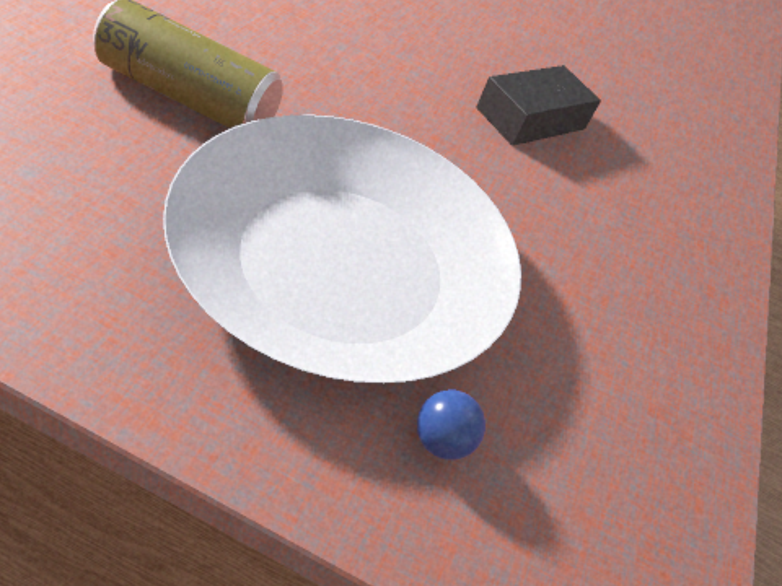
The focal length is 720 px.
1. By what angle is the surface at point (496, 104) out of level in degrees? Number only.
90
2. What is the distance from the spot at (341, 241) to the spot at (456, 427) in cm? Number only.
17.5
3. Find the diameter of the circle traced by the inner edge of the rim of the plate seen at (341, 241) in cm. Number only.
23.6
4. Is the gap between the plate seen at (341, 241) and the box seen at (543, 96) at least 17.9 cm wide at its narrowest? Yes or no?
no
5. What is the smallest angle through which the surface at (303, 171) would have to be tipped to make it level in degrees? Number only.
28
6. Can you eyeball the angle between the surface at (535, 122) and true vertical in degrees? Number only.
1
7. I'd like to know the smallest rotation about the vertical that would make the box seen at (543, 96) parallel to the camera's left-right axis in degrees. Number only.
33
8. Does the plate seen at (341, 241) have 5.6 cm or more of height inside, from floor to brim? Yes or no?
no
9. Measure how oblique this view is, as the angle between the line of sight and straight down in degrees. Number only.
43
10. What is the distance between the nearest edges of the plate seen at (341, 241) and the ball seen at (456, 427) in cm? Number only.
1.0
